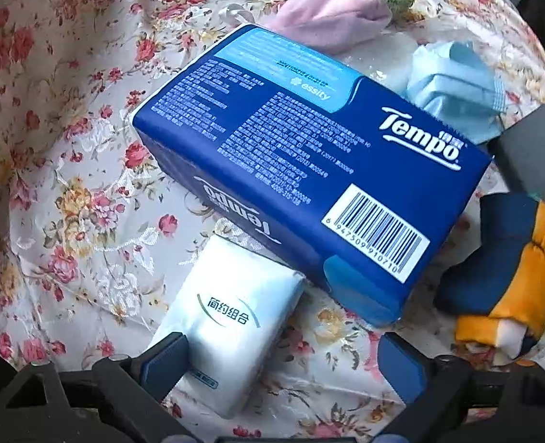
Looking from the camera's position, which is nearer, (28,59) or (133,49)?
(28,59)

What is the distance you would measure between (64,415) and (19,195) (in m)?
0.213

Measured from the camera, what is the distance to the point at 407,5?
25.4 cm

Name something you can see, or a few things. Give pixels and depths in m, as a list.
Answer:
- floral worktop [19,133]: 0.224 m
- small white tissue pack [231,320]: 0.143 m
- blue tissue box [308,166]: 0.144 m

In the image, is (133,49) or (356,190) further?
(133,49)

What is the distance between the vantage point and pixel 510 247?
14.9 centimetres

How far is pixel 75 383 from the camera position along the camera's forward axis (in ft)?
0.259

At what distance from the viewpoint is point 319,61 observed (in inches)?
6.72

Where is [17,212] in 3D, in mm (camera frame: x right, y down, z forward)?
(-177, -11, 205)

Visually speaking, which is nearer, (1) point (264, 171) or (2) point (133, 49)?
(1) point (264, 171)

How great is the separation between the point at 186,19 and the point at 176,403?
31.2cm

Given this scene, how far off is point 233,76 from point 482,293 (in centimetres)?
15.7

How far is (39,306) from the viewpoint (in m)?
0.183

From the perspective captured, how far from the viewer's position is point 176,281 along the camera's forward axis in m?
0.189

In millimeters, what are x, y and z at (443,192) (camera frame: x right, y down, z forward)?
(71, -13, 137)

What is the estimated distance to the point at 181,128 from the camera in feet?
0.518

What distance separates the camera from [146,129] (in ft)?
0.545

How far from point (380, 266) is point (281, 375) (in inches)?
3.09
